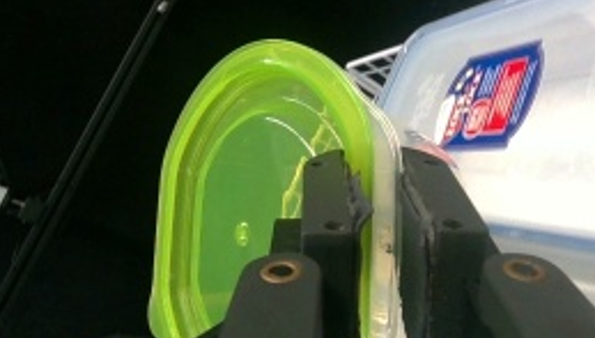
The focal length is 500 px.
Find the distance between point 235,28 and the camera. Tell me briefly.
Looks like 129.9 centimeters.
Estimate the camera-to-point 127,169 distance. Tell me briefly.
It's about 117.7 centimeters away.
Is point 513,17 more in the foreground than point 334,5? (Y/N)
Y
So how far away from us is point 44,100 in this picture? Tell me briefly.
I'd estimate 107.8 centimeters.
